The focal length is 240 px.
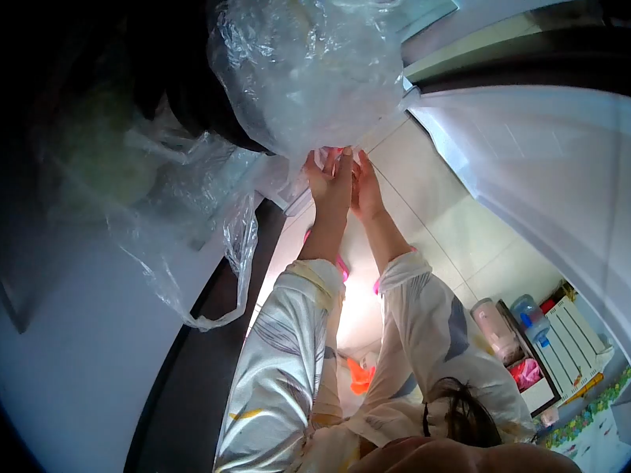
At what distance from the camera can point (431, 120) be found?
1.922ft

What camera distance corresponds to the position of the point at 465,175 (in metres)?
0.67

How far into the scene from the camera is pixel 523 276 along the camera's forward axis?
0.96 metres

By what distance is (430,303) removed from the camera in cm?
32.7

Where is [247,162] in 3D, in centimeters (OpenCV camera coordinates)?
(-6.9, -7.4, 23.0)

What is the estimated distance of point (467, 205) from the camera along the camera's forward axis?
828 mm

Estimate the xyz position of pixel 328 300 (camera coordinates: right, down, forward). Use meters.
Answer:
(0.016, 0.083, 0.308)

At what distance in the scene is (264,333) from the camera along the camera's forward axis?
262 mm

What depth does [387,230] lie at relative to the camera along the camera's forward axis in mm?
398

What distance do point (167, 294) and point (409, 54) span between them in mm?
552

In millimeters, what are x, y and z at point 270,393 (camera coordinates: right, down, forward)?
(-52, 172, 223)

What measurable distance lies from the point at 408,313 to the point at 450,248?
727 millimetres

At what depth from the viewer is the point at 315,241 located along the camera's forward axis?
13.16 inches

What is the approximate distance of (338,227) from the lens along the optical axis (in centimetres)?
33.4
